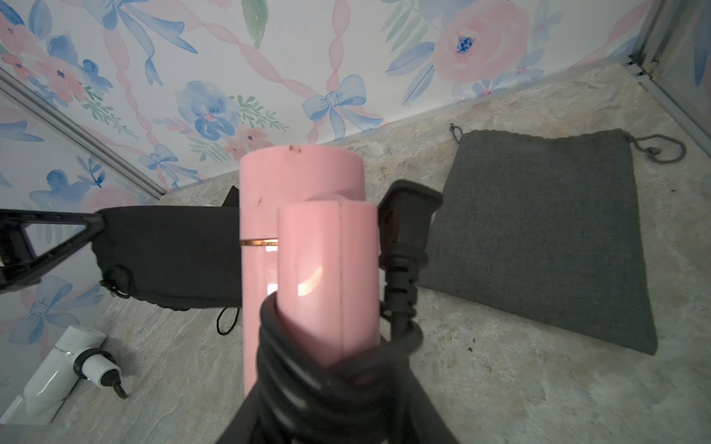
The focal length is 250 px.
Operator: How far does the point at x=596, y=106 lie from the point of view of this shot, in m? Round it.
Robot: about 0.40 m
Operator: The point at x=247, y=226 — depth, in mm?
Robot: about 94 mm
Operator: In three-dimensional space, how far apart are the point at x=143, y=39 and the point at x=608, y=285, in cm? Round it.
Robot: about 79 cm
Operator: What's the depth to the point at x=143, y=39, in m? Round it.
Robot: about 0.48 m
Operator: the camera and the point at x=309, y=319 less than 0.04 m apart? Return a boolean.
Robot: false
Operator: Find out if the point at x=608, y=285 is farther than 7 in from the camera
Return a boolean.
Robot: true
